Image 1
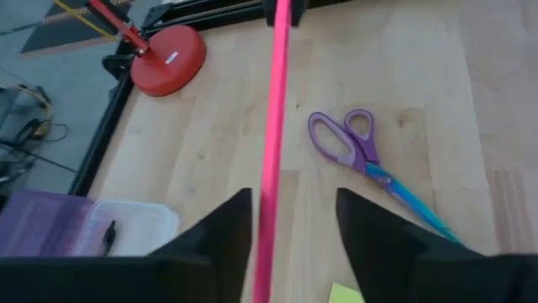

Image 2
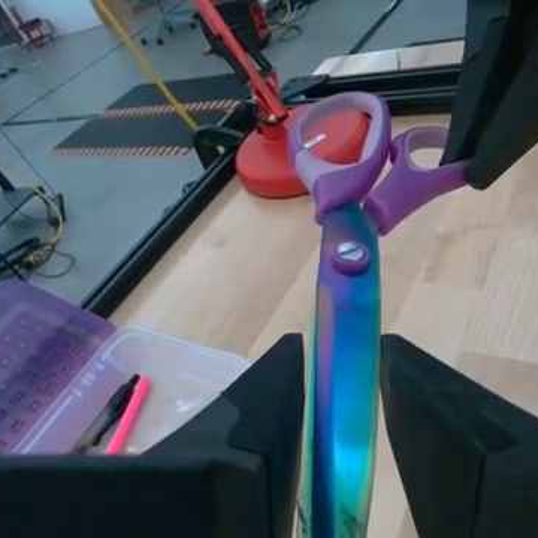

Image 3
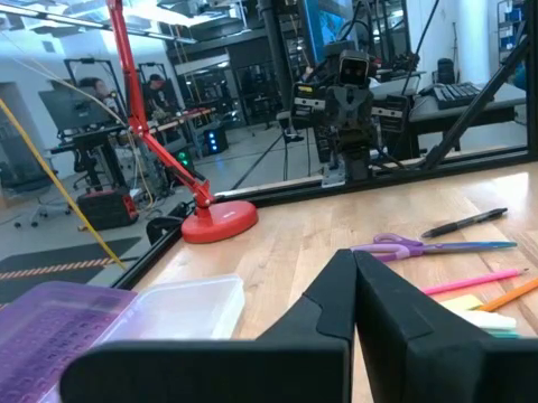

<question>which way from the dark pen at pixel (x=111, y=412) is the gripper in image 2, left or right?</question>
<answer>Right</answer>
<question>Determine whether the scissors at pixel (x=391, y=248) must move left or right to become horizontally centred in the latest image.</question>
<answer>Left</answer>
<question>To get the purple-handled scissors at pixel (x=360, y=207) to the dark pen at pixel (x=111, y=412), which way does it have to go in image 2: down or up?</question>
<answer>Down</answer>
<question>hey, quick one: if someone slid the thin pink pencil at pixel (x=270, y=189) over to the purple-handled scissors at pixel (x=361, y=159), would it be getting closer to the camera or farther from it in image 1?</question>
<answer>Farther</answer>
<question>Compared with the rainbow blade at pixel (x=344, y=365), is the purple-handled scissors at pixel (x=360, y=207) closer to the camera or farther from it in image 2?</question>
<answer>Farther</answer>
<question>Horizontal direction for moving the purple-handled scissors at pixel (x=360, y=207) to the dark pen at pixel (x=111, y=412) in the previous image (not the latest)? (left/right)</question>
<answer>Left</answer>
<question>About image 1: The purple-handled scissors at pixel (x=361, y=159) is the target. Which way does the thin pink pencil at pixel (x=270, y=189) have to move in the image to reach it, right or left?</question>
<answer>Right</answer>
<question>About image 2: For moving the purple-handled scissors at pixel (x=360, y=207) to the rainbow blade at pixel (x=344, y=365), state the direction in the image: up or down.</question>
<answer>Down</answer>
